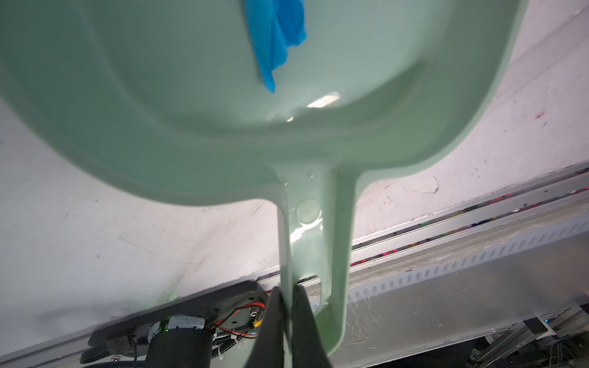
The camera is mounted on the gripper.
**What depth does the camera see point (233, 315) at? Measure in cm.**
22.0

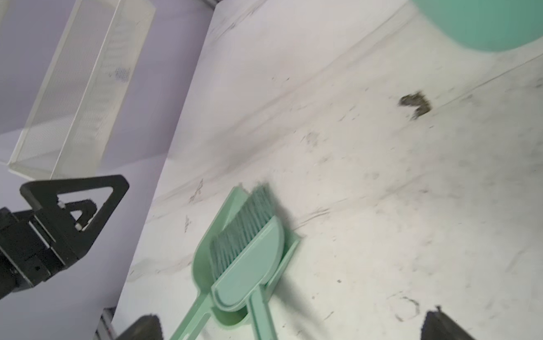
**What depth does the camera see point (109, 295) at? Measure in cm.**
65.1

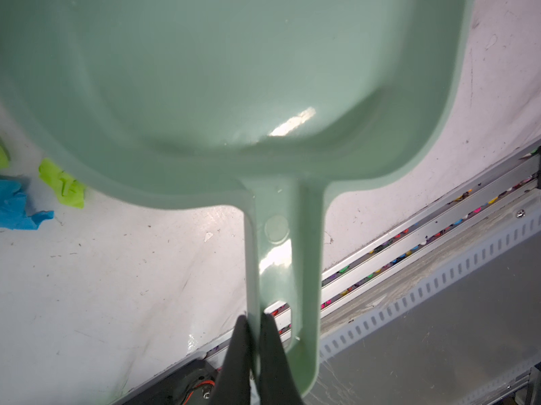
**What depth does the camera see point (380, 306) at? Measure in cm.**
28.3

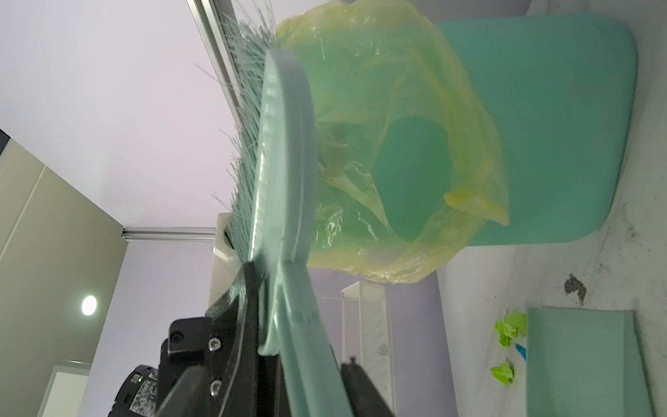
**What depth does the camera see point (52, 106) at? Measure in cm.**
55.0

